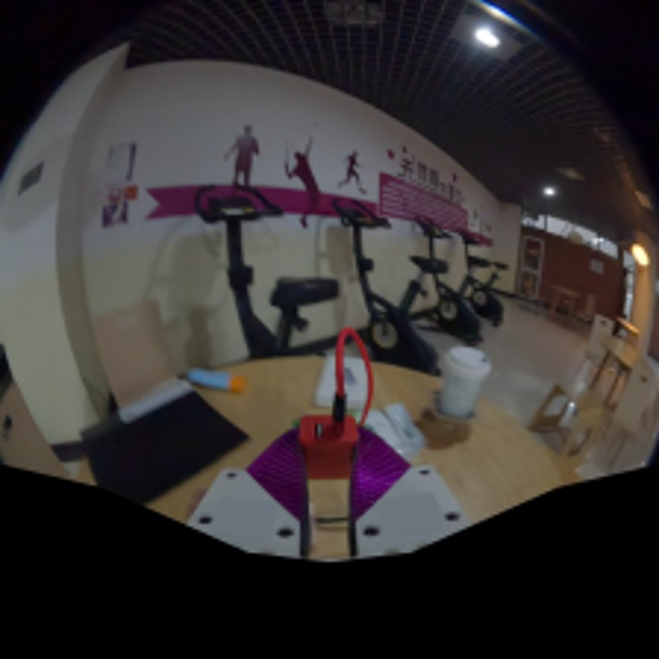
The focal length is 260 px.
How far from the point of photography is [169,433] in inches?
14.81

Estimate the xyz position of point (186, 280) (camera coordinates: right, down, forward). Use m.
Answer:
(-0.997, -0.332, 1.576)

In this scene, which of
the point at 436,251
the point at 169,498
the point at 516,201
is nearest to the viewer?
the point at 169,498

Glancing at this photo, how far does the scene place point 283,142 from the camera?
163.3 centimetres

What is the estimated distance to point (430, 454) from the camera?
1.284 ft

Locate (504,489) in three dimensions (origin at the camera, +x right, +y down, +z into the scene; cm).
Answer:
(29.3, 27.0, 28.4)

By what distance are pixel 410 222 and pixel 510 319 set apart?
2.873m

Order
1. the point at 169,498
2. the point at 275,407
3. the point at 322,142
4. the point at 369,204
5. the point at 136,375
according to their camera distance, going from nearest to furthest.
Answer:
the point at 169,498 < the point at 275,407 < the point at 136,375 < the point at 322,142 < the point at 369,204

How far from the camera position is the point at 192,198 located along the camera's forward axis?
139.4cm

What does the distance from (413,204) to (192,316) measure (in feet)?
9.107

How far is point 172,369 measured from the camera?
113.1 cm

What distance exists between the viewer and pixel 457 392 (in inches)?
16.41

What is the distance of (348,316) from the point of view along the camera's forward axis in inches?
106.50

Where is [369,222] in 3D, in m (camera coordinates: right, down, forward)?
(0.316, -0.856, 1.934)

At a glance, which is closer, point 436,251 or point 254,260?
point 254,260

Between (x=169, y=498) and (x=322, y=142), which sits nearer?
(x=169, y=498)

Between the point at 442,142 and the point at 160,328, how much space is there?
397.9 centimetres

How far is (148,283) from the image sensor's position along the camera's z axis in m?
1.393

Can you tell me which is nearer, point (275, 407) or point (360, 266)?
point (275, 407)

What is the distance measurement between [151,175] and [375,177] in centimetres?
211.6

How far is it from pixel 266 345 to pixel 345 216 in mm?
1259

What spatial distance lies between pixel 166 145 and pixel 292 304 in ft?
4.885

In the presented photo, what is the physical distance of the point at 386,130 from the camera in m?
2.211
